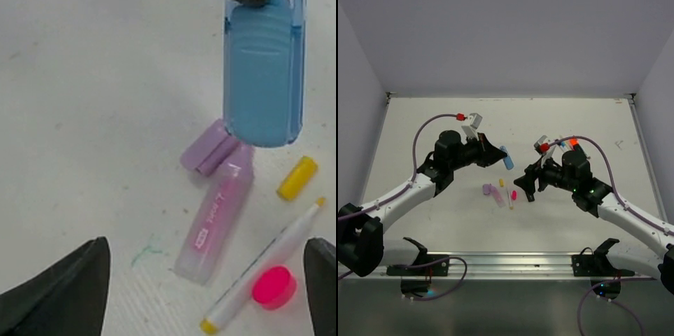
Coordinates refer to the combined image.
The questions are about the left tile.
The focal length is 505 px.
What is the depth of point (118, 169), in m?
0.372
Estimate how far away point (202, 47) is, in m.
0.394
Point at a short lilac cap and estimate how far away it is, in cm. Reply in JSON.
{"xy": [207, 147], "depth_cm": 34.1}
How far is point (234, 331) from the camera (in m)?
0.307
